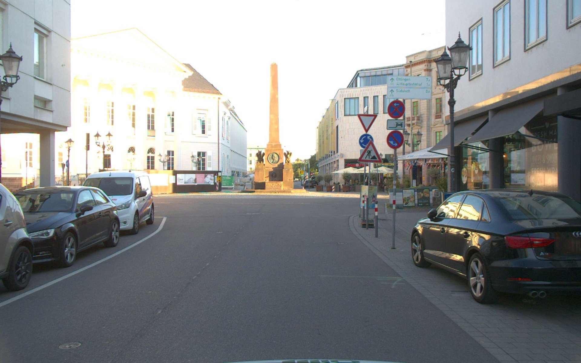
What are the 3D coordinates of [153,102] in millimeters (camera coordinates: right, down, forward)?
(-18758, -9664, 64680)

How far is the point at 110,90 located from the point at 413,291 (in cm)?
5898

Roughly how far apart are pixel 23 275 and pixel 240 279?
312cm

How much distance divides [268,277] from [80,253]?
4194mm

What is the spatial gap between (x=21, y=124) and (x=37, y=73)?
274 centimetres

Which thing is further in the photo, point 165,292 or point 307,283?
point 307,283

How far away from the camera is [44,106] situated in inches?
813

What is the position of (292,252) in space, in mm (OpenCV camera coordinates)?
(-62, 1515, 10517)

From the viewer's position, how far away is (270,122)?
4593 cm

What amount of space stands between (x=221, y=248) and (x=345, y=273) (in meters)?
3.68

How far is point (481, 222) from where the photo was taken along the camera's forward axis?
258 inches

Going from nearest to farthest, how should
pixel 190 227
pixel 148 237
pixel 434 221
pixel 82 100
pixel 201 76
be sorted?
pixel 434 221 → pixel 148 237 → pixel 190 227 → pixel 82 100 → pixel 201 76

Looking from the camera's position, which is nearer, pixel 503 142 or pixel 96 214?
pixel 96 214

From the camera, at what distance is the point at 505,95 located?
1634 cm

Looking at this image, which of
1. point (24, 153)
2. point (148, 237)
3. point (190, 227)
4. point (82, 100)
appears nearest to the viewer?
point (148, 237)

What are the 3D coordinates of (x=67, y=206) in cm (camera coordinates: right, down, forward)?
(-453, 52, 973)

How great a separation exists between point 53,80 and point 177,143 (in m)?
43.0

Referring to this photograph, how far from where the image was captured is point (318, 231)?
14.6 m

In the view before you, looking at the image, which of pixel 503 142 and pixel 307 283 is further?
pixel 503 142

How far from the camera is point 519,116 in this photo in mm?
15269

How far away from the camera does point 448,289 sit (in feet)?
22.8

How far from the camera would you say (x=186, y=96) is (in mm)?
68710

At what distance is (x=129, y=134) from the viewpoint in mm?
61940
